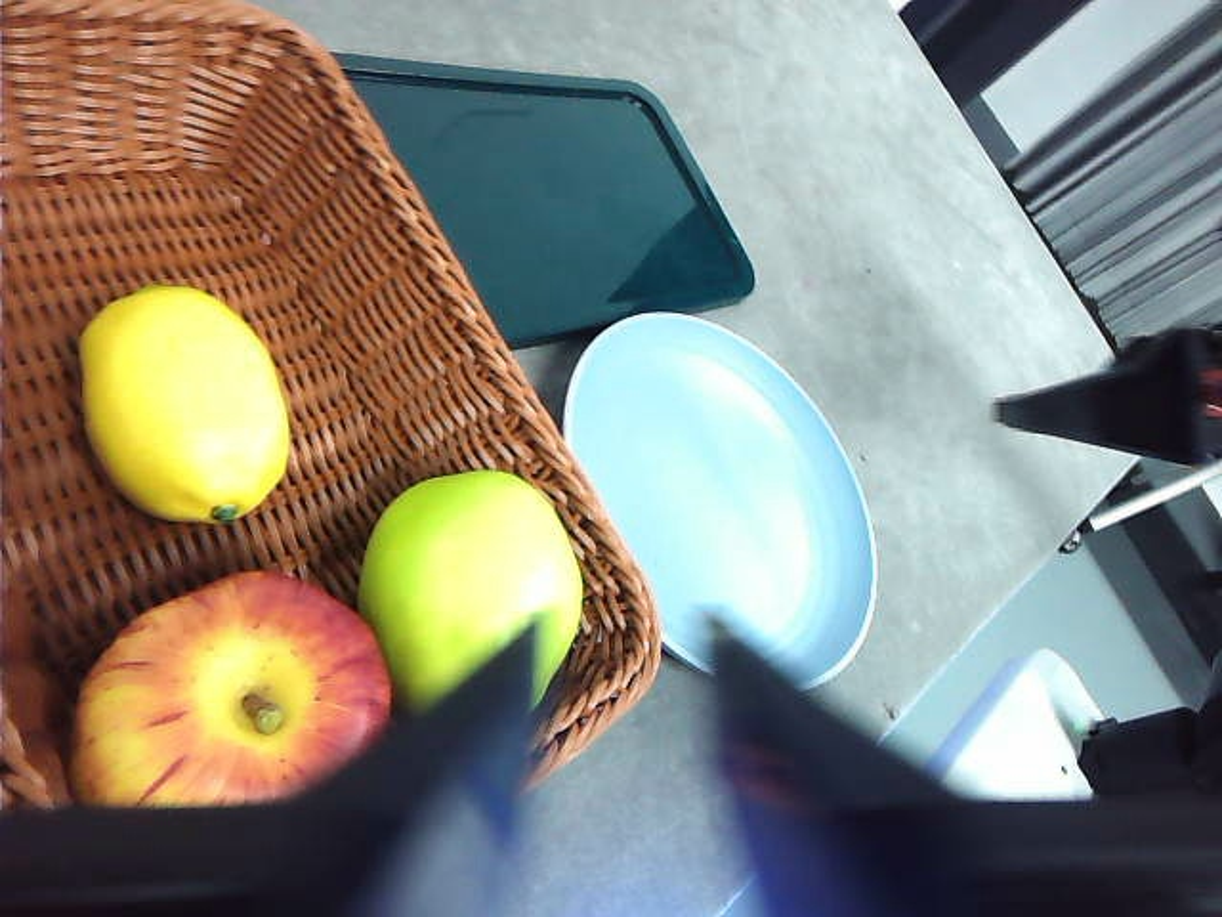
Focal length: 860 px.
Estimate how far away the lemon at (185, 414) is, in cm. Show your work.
Real span ≈ 7.1 cm
Endpoints: (177, 287), (193, 520)
Span in pixels = √((193 - 177)² + (520 - 287)²) = 234 px
Depth = focal length × real span / span in pixels = 860 × 7.1 / 234 = 26.1 cm
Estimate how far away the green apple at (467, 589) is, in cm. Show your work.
Real span ≈ 6.9 cm
Endpoints: (359, 591), (583, 588)
Span in pixels = √((583 - 359)² + (591 - 588)²) = 224 px
Depth = focal length × real span / span in pixels = 860 × 6.9 / 224 = 26.5 cm
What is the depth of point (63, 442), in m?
0.273
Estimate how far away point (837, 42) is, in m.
0.815
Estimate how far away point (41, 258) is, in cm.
29.5
